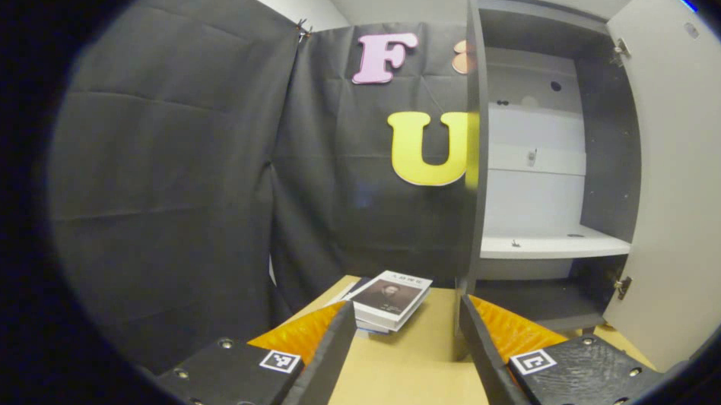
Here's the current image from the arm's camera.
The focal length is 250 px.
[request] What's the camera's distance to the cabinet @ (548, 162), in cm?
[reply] 56.4 centimeters
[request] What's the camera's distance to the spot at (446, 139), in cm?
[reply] 89.5 centimeters
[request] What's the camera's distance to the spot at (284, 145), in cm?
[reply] 107.3 centimeters
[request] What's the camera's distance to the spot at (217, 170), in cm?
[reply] 83.4 centimeters
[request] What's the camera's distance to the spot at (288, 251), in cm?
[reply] 113.6 centimeters
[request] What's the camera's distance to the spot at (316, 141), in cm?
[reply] 104.7 centimeters
